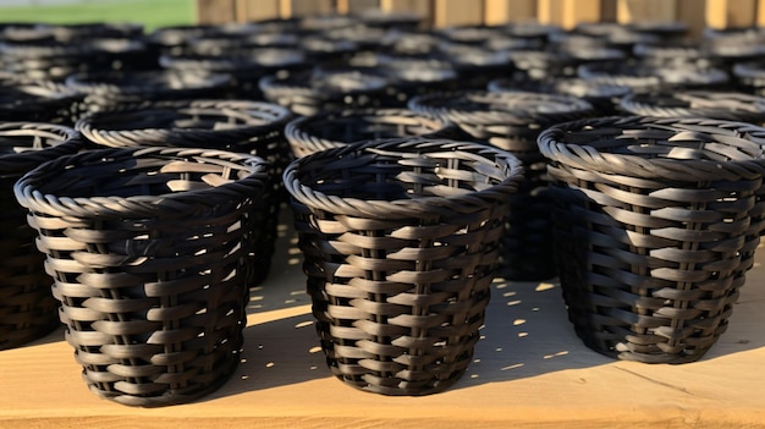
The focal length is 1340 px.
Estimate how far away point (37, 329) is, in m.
1.10
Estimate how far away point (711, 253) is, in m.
0.99
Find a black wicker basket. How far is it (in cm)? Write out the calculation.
Pixel: (149, 264)
Endpoints: (130, 149), (171, 403)
Span in the image = sqrt((171 - 130)^2 + (403 - 149)^2) = 257 px
Actual span ≈ 18.3 cm
Distance = focal length * actual span / span in the image = 1340 * 18.3 / 257 = 95.4 cm
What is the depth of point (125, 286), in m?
0.93
